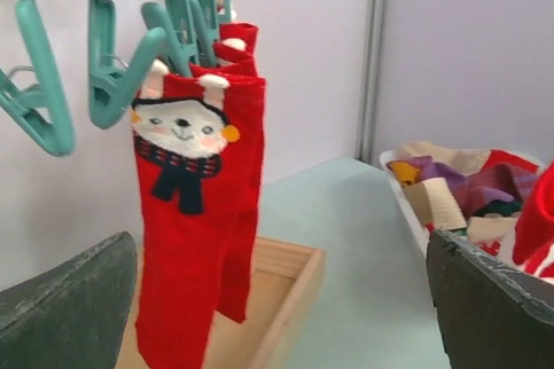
In the camera image, if the gripper moves a little to the right, is it moving away from or toward the red sock @ (197, 117)? away from
Which way in the image would the red sock @ (197, 117) need to slide to cover the teal clip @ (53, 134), left or right? left
If the arm drove the camera straight at either of the teal clip or the red sock @ (197, 117) at the same speed, which would leave less time to stop before impact? the teal clip
Suppose the picture were reflected as in a mirror. Where would the teal clothespin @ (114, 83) sit relative to the gripper, left or right? right
